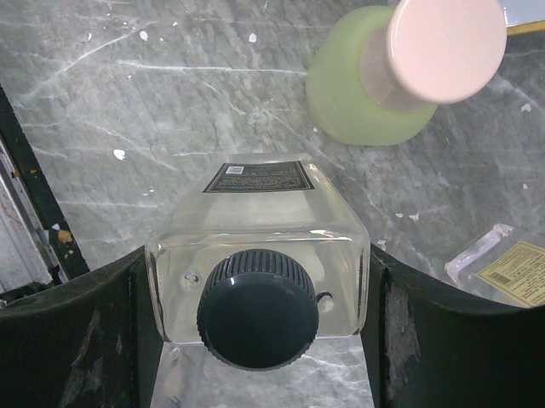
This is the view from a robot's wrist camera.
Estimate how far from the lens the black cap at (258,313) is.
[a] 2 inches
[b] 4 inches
[b] 4 inches
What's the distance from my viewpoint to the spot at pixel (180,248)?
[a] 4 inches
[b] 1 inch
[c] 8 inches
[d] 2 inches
[a] 4 inches
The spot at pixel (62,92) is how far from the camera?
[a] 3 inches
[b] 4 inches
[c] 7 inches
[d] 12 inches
[d] 12 inches
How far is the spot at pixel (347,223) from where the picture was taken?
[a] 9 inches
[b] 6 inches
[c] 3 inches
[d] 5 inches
[d] 5 inches
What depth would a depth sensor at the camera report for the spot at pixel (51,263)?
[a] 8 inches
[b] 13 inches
[b] 13 inches
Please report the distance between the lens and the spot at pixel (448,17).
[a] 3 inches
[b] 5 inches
[b] 5 inches
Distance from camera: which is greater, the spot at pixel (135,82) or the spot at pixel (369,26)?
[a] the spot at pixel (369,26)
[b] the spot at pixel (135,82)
[b] the spot at pixel (135,82)
